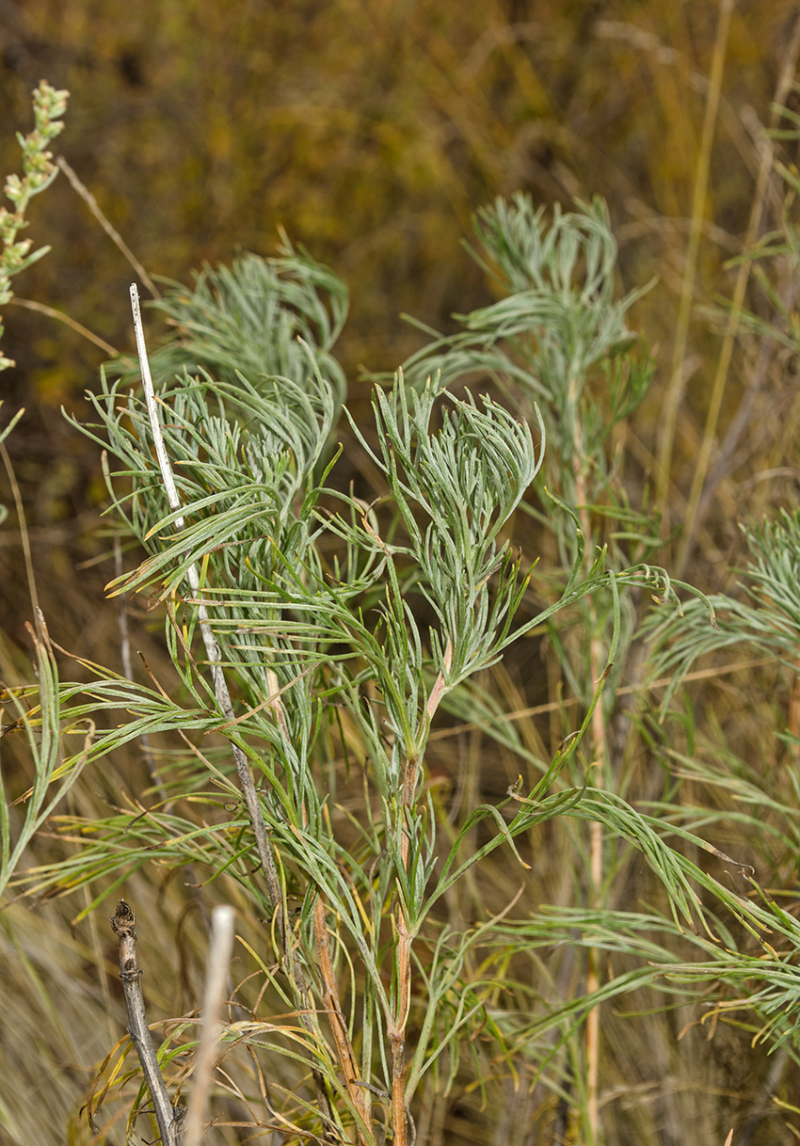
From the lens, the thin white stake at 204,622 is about 13.4 in away.
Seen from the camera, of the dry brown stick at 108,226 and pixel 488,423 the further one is the dry brown stick at 108,226.
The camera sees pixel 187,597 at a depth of 14.0 in.
